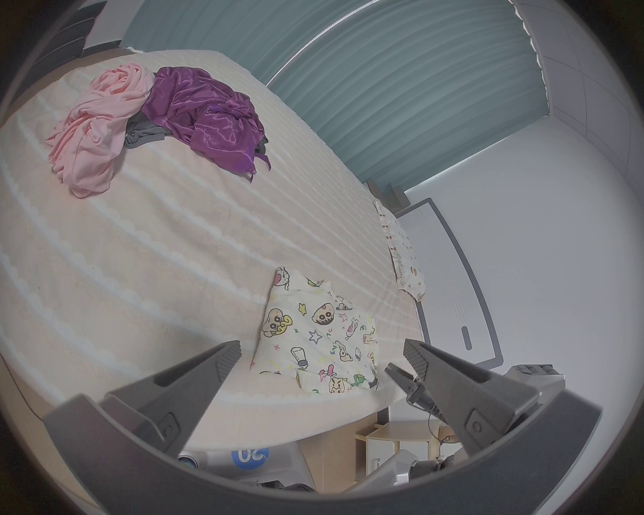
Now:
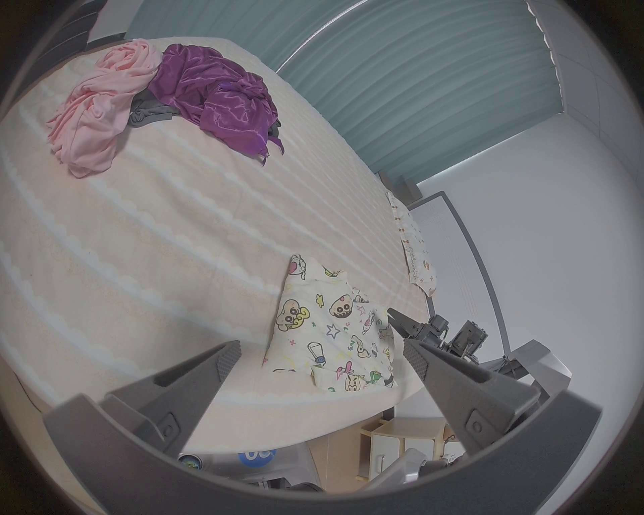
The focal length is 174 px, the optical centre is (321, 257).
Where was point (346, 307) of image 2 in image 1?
[328, 314]
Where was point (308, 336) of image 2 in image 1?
[291, 342]
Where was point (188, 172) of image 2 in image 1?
[180, 192]
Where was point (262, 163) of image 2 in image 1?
[249, 180]
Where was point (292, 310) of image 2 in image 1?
[276, 318]
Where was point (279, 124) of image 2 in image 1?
[266, 140]
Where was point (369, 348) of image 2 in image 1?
[352, 353]
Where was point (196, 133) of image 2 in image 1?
[187, 153]
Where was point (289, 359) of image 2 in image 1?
[274, 363]
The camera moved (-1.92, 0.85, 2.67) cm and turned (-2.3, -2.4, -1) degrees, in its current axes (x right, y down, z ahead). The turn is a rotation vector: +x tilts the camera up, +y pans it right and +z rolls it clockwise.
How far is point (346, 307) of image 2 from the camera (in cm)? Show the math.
Match in image 1: (328, 314)
Lens distortion: small
Without the rotation = (328, 314) rotated by (2.3, 2.4, 1) degrees = (334, 307)
Parallax in x = 334 - 346 = -12 px
Pixels from centre = 334 - 321 = 13 px
Depth = (focal length * move right - pixels from centre * move ahead) / parallax = (174 * (-1.92) - 13 * 2.67) / (-12) = (-334.08 - 34.71) / (-12) = -368.79 / (-12) = 30.7 cm
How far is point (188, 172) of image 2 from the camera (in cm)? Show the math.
Match in image 1: (180, 192)
Lens distortion: too large to triangulate
Estimated depth: about 21.2 cm
